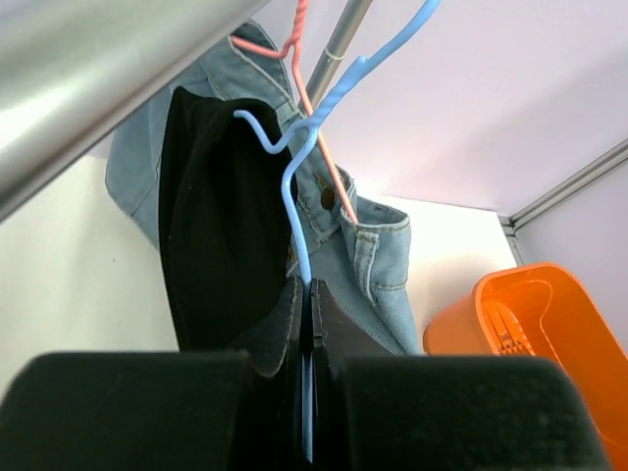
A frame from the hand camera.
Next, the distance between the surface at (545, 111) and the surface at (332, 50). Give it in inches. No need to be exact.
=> 19 inches.
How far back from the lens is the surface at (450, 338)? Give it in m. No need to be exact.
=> 0.61 metres.
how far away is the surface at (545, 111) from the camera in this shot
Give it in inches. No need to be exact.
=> 26 inches.
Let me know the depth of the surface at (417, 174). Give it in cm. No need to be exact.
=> 78 centimetres.
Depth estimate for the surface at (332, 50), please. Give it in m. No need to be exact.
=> 0.38 metres.
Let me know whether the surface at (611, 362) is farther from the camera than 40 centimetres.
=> Yes.
